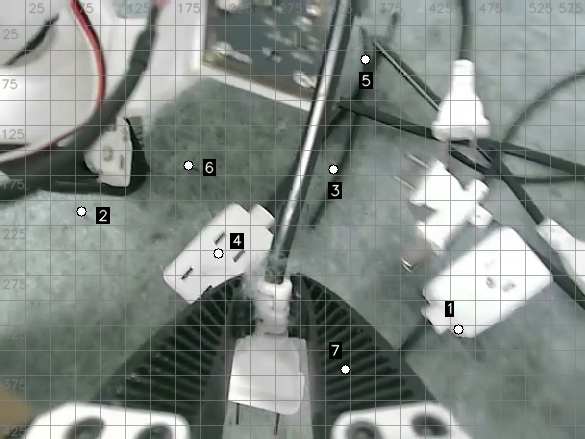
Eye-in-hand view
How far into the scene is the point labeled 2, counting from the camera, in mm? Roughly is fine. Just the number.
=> 231
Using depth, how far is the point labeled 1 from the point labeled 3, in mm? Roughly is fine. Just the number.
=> 99
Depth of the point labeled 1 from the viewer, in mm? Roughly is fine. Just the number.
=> 194
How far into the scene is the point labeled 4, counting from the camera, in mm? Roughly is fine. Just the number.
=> 200
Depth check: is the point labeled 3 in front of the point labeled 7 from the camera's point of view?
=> no
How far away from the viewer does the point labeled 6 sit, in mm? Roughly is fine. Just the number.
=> 240
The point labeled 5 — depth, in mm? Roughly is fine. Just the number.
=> 231
